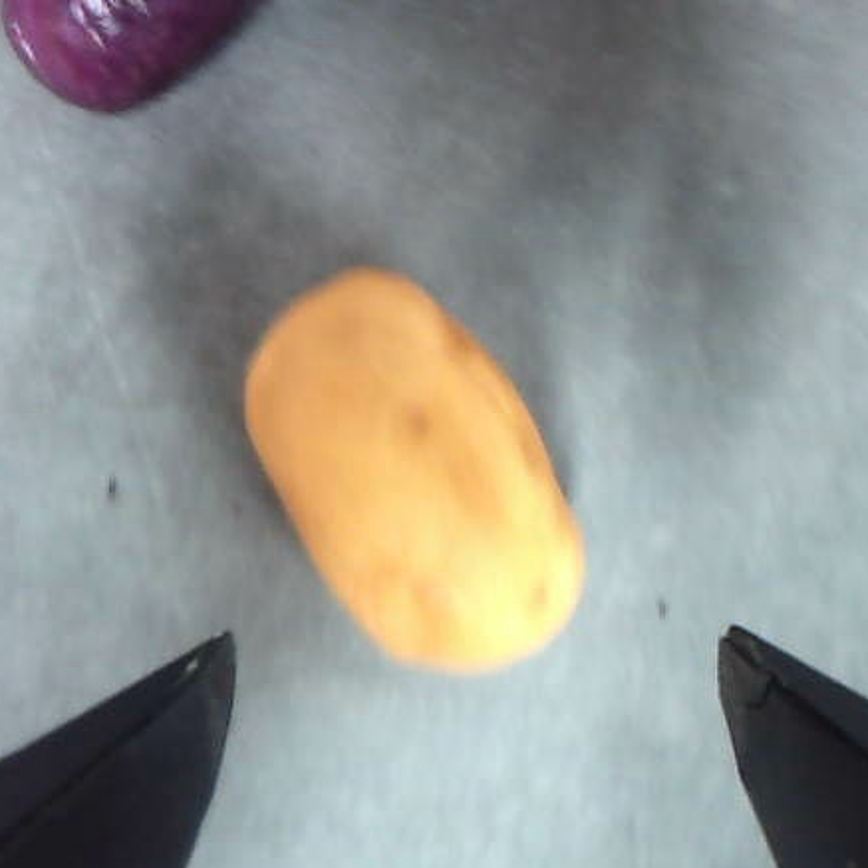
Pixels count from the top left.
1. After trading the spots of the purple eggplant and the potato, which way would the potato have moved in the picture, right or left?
left
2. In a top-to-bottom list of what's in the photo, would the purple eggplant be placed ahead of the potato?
yes
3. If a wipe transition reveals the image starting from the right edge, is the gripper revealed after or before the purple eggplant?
before
